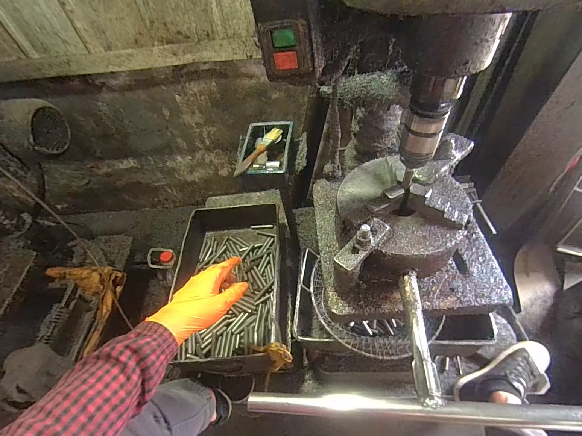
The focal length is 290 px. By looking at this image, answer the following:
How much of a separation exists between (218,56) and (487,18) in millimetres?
1103

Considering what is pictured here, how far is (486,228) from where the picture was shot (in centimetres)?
88.3

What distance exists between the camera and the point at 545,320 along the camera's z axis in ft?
4.47

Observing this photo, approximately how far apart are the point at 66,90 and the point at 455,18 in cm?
152.7

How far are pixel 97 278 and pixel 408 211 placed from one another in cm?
109.0

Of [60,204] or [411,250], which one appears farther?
[60,204]

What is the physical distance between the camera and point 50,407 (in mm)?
325

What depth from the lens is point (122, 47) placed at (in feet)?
3.55

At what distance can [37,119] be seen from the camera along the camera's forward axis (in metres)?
0.88

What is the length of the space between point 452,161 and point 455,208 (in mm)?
90

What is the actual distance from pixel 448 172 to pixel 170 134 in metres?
1.36

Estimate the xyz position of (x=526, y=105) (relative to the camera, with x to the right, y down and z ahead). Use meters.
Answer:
(0.807, -0.388, 1.005)

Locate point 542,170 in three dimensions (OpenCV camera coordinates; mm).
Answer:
(869, -163, 1011)

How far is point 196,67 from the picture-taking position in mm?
1166

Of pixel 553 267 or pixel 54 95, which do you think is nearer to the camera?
pixel 54 95

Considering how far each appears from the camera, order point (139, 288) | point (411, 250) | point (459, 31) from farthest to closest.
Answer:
point (139, 288) → point (411, 250) → point (459, 31)

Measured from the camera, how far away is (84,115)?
1.36 meters

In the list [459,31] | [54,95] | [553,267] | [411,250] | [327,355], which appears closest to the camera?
[459,31]

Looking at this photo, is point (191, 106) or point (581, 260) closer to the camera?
point (191, 106)

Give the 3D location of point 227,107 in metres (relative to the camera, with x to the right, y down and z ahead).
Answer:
(-0.292, -0.504, 1.338)

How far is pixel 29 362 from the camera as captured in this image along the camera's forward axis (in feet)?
2.62

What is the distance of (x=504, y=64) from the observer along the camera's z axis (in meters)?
1.09

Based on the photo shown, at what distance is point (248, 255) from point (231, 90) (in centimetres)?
74.9
